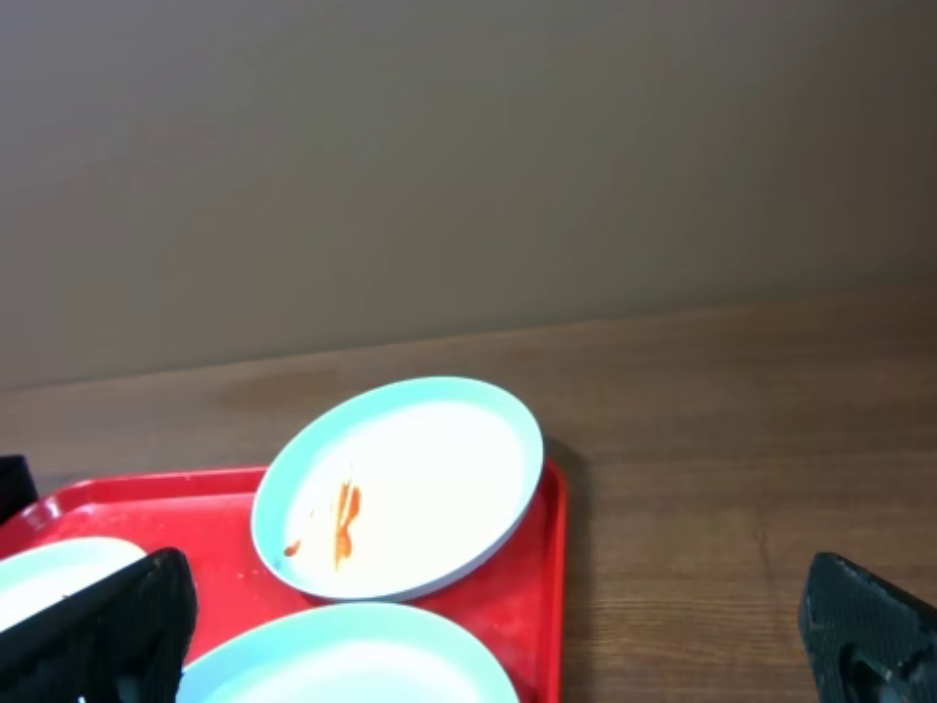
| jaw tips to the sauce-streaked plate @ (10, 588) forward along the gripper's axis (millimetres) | 216 |
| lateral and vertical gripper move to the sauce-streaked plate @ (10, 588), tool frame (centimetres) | 30.2 left; 22.3 down |
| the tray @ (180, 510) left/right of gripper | left |
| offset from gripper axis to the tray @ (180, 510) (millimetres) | 228 left; 220 down |
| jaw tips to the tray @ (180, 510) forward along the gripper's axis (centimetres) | 28.7 |
